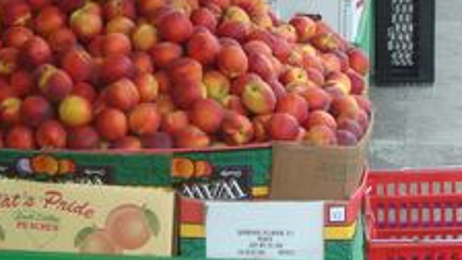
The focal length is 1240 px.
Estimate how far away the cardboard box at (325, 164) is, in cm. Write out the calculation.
Edge pixels: (271, 166), (367, 168)
Actual span ≈ 28.4 cm
Apparent span = √((367 − 271)² + (168 − 166)²) = 96 px
Depth = focal length × actual span ÷ apparent span = 1240 × 28.4 ÷ 96 = 366.8 cm
